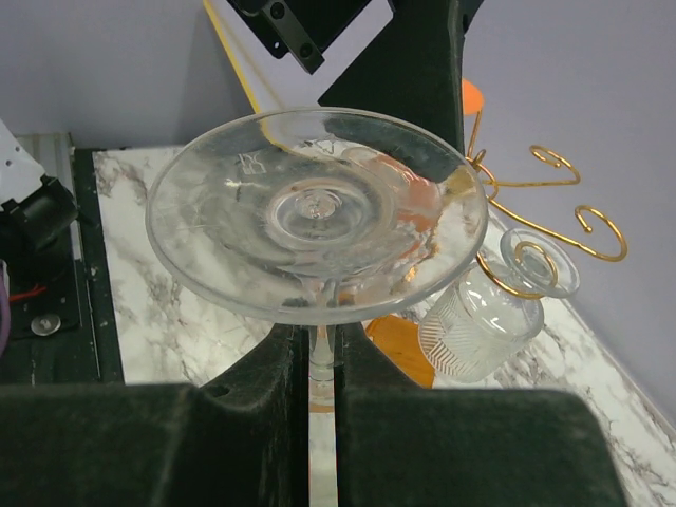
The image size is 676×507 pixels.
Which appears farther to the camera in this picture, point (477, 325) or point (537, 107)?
point (537, 107)

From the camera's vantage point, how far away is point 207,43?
67.8cm

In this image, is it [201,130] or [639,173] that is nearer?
[639,173]

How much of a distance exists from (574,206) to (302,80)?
55.2 centimetres

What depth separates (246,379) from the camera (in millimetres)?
78

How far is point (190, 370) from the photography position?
50.4cm

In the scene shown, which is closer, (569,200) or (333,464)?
(333,464)

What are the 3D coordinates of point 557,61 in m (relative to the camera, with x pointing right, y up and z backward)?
(0.359, 0.324, -0.680)

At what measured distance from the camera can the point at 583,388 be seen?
0.633 metres

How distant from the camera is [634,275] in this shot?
2.113ft

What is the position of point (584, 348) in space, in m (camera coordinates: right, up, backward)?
(0.408, -0.153, -0.687)

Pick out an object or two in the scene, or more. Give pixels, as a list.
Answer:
- wine glass (317,211)

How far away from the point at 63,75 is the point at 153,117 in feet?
0.476

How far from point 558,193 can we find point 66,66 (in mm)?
832

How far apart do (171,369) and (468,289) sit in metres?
0.380

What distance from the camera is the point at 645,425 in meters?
0.617

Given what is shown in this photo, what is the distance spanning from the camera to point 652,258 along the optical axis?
61.6 centimetres

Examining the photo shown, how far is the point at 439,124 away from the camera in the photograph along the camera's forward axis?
0.145 meters
